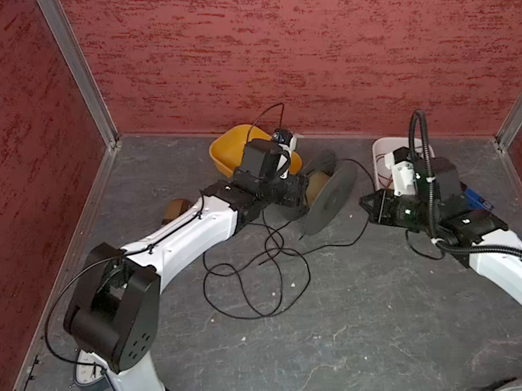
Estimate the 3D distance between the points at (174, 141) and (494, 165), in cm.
94.2
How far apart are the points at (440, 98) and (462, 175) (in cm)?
22.8
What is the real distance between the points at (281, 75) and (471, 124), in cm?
59.7
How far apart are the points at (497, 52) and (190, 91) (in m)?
0.813
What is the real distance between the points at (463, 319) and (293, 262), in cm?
39.3
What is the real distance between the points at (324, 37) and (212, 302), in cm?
67.5
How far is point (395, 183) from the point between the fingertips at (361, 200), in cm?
10.7
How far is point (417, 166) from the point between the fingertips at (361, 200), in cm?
19.4
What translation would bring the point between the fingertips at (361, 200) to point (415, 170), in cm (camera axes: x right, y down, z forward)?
5.6, -5.9, -17.9
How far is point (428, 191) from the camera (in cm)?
63.2
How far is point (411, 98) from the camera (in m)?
1.156
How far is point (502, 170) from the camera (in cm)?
118.4
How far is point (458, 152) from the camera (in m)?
1.217
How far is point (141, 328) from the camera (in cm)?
48.0
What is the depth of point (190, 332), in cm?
87.9
